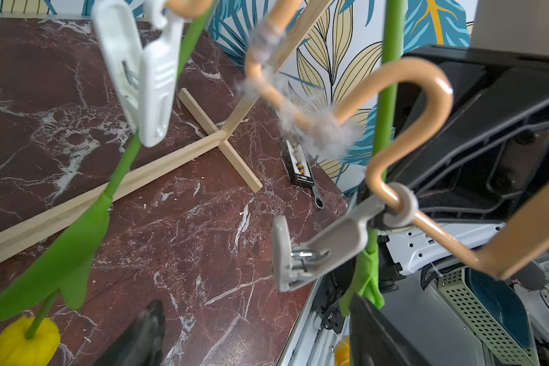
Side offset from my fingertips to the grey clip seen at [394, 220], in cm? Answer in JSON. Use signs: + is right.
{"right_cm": 5}
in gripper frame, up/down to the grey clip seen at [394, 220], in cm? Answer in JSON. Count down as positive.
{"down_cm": -3}
